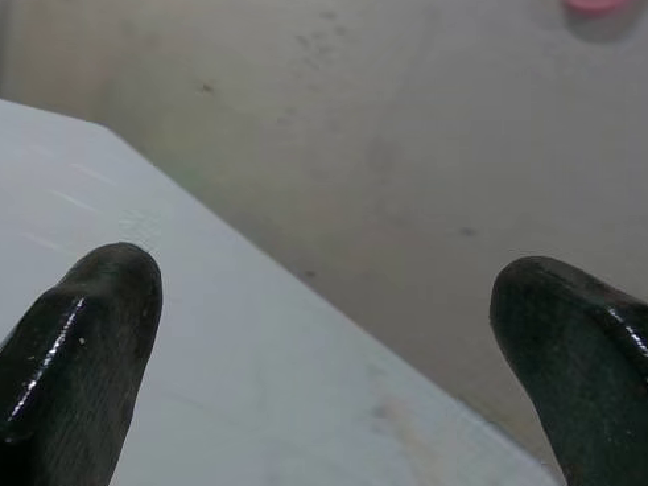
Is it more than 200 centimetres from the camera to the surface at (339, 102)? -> No.
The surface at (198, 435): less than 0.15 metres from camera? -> No.
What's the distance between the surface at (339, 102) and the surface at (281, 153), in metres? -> About 0.128 metres, straight-line.
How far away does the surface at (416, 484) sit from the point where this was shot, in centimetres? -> Roughly 32.4 centimetres.
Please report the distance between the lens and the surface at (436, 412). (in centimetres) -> Estimated at 42.5 centimetres.
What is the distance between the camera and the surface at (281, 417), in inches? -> It's roughly 12.9 inches from the lens.
